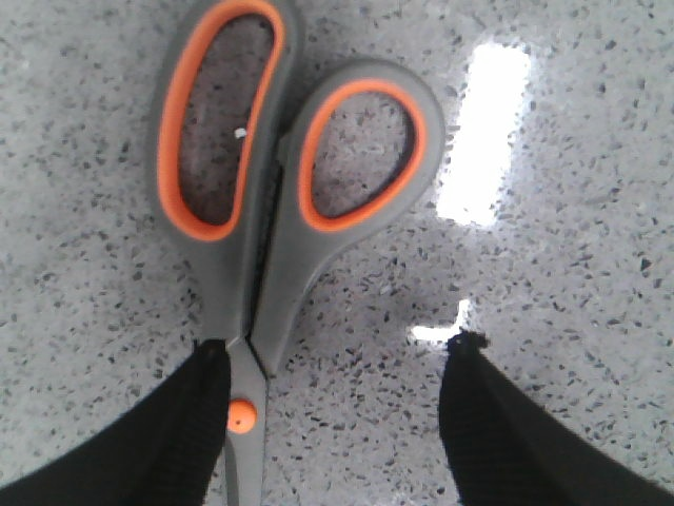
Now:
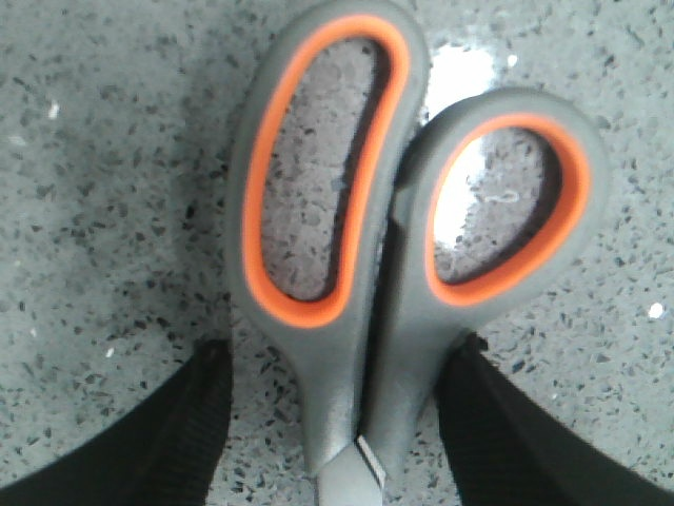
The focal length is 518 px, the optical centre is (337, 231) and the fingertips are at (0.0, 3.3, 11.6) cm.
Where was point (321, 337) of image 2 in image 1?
[218, 250]
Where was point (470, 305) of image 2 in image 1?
[334, 232]
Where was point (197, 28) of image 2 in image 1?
[133, 3]
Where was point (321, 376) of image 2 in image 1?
[219, 283]
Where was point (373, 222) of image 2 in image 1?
[258, 160]
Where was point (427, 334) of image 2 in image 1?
[300, 253]
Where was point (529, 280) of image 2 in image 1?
[380, 215]
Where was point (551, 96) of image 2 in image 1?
[405, 68]
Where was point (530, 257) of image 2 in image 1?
[384, 196]
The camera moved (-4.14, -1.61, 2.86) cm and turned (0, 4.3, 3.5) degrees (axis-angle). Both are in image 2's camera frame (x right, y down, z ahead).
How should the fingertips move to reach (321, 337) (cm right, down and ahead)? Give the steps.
Same point in image 1: (218, 250)
Lens distortion: small
Without the rotation = (218, 250) rotated by (0, -4.3, -3.5) degrees = (178, 259)
Parallax in x = 178 − 321 = -143 px
Pixels from centre = 178 − 337 = -159 px
Depth = (focal length × move right − pixels from centre × move ahead) ÷ parallax = (518 × (-4.14) − (-159) × 2.86) ÷ (-143) = (-2144.52 − (-454.74)) ÷ (-143) = -1689.78 ÷ (-143) = 11.8 cm
Right of the camera = (x − centre x) × depth ÷ focal length = (321 − 337) × 11.8 ÷ 518 = -0.4 cm
Down from the camera = (y − centre y) × depth ÷ focal length = (337 − 231) × 11.8 ÷ 518 = 2.4 cm
Offset = (right, down, depth) − fingertips = (-0.4, 2.4, 11.8) − (0.0, 3.3, 11.6) = (-0.4, -0.9, 0.2) cm
Would the fingertips close on that exact spot? yes
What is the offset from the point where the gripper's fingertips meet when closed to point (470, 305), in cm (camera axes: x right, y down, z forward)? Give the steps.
Same point in image 1: (334, 232)
Lens distortion: small
Without the rotation = (334, 232) rotated by (0, -4.3, -3.5) degrees = (295, 233)
Parallax in x = 295 − 470 = -175 px
Pixels from centre = 295 − 337 = -42 px
Depth = (focal length × move right − pixels from centre × move ahead) ÷ parallax = (518 × (-4.14) − (-42) × 2.86) ÷ (-175) = (-2144.52 − (-120.12)) ÷ (-175) = -2024.4 ÷ (-175) = 11.6 cm
Right of the camera = (x − centre x) × depth ÷ focal length = (470 − 337) × 11.6 ÷ 518 = 3.0 cm
Down from the camera = (y − centre y) × depth ÷ focal length = (305 − 231) × 11.6 ÷ 518 = 1.7 cm
Offset = (right, down, depth) − fingertips = (3.0, 1.7, 11.6) − (0.0, 3.3, 11.6) = (3.0, -1.6, 0.0) cm
Would the fingertips close on that exact spot? maybe
